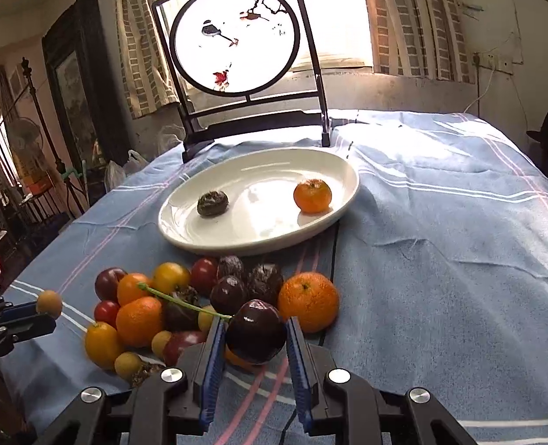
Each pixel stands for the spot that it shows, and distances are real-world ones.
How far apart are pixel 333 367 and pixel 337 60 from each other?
130.5 centimetres

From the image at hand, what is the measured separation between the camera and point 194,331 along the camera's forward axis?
183 mm

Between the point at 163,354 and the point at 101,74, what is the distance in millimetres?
1845

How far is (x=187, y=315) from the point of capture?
187 millimetres

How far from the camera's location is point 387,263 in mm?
221

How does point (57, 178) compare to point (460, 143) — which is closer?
point (460, 143)

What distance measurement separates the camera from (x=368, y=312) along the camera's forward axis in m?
0.174

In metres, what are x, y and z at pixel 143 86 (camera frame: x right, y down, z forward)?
(-0.650, -0.729, 1.160)

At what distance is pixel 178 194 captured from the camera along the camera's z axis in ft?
1.250

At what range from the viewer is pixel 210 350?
0.284 feet

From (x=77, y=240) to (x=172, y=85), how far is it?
1161 mm

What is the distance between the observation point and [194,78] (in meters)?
0.572

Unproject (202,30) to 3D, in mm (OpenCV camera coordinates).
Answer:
(-155, -461, 504)

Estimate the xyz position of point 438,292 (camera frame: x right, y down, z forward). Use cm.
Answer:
(12.9, 4.9, 17.7)

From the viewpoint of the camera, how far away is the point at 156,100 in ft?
3.891

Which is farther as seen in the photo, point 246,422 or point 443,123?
point 443,123

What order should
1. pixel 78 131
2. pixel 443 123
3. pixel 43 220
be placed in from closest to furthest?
1. pixel 443 123
2. pixel 78 131
3. pixel 43 220

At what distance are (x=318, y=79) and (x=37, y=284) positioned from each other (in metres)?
0.661

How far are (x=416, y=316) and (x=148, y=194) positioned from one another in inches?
19.47

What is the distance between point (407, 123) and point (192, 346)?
0.702 meters

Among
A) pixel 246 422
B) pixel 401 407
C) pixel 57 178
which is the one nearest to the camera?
pixel 401 407

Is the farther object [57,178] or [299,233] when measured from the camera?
[57,178]

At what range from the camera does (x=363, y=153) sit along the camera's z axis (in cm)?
46.3
